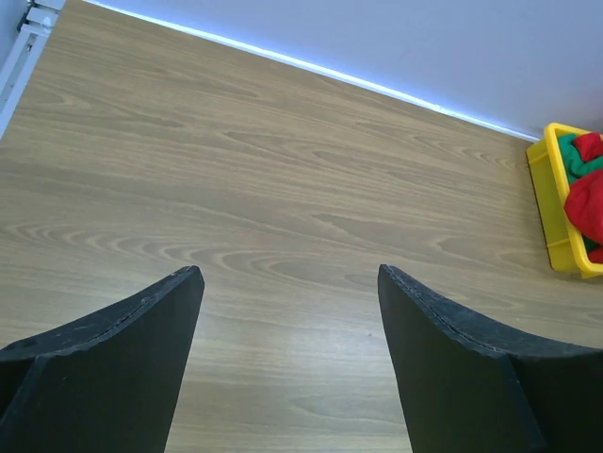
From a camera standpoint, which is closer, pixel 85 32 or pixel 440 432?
pixel 440 432

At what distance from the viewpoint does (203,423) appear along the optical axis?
366 mm

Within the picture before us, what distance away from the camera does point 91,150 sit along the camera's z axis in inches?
16.57

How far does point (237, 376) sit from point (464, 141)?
0.50m

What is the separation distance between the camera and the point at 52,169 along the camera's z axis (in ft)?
1.32

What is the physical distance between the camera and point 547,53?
0.52 m

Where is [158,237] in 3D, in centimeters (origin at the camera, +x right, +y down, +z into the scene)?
(-16.3, 0.6, 41.2)

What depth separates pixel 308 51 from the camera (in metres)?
0.55

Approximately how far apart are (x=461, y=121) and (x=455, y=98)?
4.1 cm

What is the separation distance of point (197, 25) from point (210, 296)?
15.19 inches

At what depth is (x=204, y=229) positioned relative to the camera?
431mm

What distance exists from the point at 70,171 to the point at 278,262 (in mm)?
255

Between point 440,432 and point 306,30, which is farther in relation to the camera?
point 306,30

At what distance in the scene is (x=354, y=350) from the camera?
1.435 ft

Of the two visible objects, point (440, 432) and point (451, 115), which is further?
point (451, 115)

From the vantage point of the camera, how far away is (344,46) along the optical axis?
0.54 meters

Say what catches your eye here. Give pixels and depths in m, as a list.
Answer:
- tray (556, 203): 0.572 m

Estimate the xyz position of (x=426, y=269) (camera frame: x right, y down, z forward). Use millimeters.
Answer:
(168, 52, 505)
